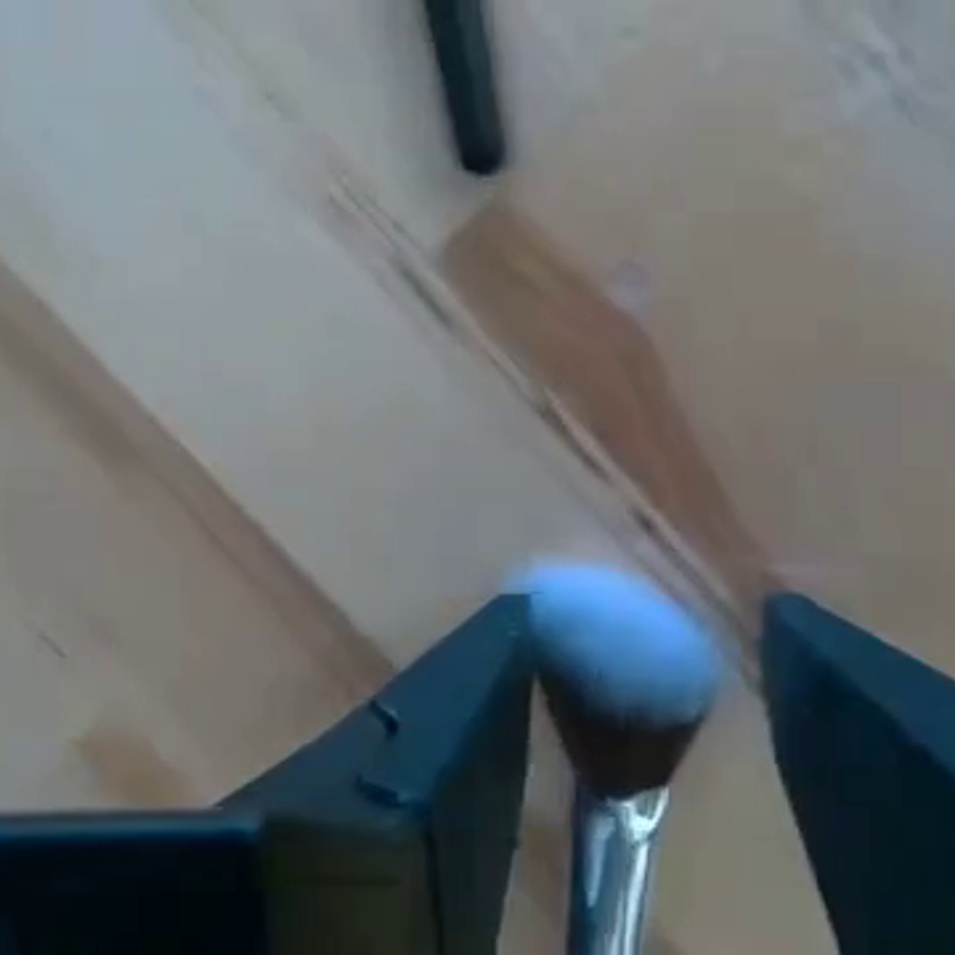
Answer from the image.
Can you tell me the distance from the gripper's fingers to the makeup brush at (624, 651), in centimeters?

about 0.7 centimeters

